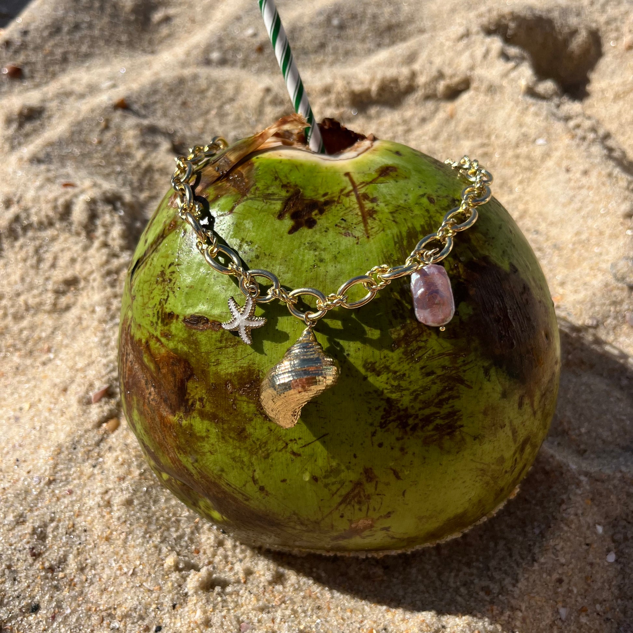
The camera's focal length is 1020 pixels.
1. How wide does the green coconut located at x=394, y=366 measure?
0.166m
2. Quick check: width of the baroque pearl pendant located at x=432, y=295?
0.014m
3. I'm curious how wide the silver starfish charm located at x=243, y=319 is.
0.015m
